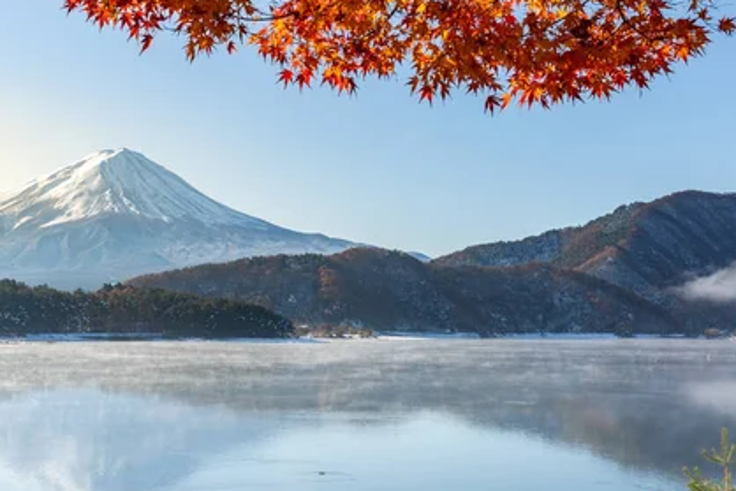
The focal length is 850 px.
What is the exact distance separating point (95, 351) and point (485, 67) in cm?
5836

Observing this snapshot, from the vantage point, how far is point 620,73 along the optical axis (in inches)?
261

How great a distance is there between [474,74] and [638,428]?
55.9 feet

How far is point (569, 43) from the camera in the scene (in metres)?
6.23

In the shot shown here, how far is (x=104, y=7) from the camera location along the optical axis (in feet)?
18.7

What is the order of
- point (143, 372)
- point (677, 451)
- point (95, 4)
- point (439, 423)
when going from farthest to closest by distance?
1. point (143, 372)
2. point (439, 423)
3. point (677, 451)
4. point (95, 4)

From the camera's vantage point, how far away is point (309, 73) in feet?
22.1

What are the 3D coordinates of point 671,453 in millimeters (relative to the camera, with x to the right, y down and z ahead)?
(6095, 4185, 17492)

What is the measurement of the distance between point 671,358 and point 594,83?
2416 inches

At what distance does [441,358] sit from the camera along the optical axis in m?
57.6

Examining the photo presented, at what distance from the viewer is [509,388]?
3280 cm

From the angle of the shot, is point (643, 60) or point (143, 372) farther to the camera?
point (143, 372)

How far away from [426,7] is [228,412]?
18234 millimetres

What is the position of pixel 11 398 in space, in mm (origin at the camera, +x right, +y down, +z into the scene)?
(-10783, 4636, 25140)

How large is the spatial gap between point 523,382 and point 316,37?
101 ft

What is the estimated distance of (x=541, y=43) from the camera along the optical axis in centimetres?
616

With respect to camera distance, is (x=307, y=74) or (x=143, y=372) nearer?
(x=307, y=74)

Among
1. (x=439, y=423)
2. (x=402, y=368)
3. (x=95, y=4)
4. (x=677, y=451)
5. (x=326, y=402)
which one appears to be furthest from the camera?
(x=402, y=368)

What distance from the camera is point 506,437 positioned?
19628 mm

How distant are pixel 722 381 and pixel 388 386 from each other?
15.8 meters

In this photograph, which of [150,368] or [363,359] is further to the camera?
[363,359]

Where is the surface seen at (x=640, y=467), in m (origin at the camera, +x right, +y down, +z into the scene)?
(4.99, 4.08, 15.95)

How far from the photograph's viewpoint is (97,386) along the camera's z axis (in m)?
30.1
